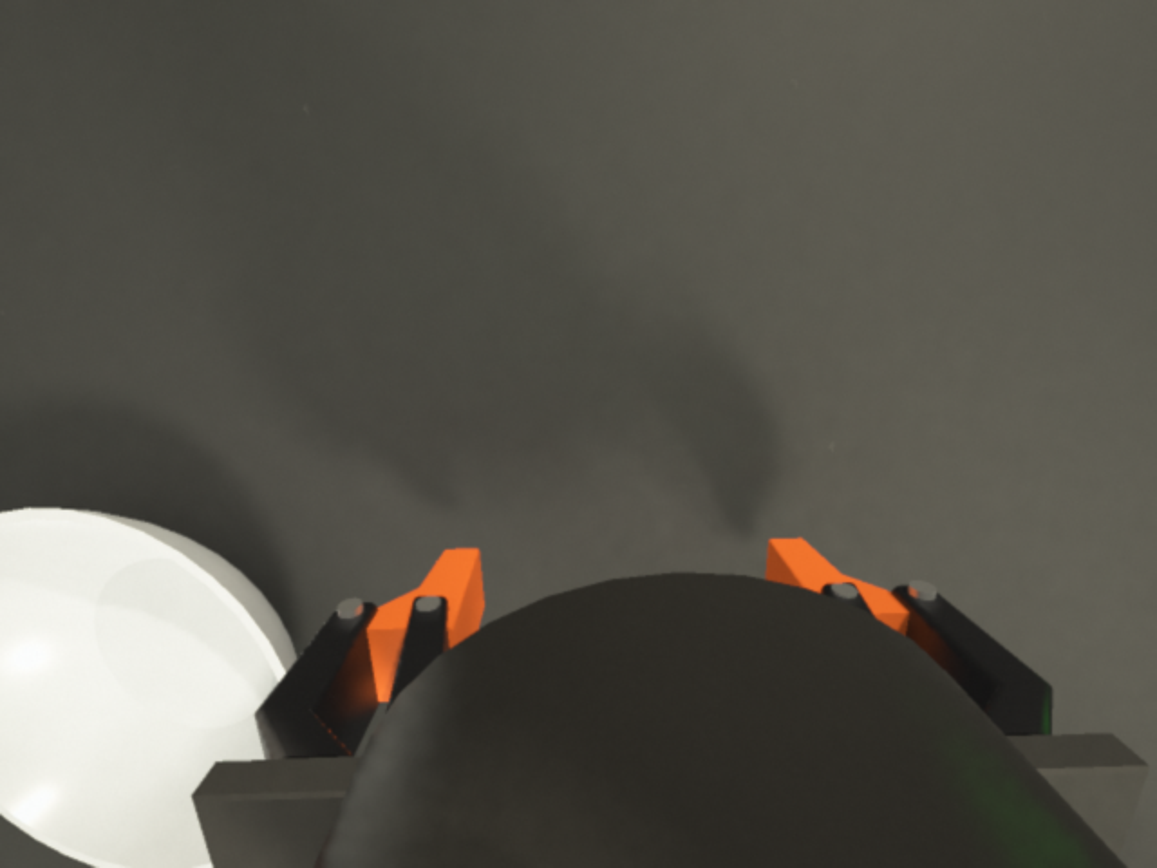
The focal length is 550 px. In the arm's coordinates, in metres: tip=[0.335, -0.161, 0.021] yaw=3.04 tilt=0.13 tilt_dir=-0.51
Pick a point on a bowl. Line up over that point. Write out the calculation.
Bowl: at (123, 682)
Going straight down, the gripper lands at: (626, 539)
Offset right in the picture ~ -0.165 m
Offset up in the picture ~ -0.053 m
Picture right, in the arm's axes = (cos(yaw), sin(yaw)) = (cos(3.04), sin(3.04)) = (-0.995, 0.101)
Picture up, in the arm's axes = (-sin(yaw), cos(yaw)) = (-0.101, -0.995)
Move = offset right * picture right + offset up * picture up = -0.165 * (-0.995, 0.101) + (-0.053) * (-0.101, -0.995) = (0.170, 0.036) m
Target = tip + move = (0.335, -0.161) + (0.170, 0.036) = (0.505, -0.125) m
Distance to move = sqrt(0.170**2 + 0.036**2) = 0.174 m
Lined up to begin with (within 0.02 m)? 0.174 >= 0.02, so no
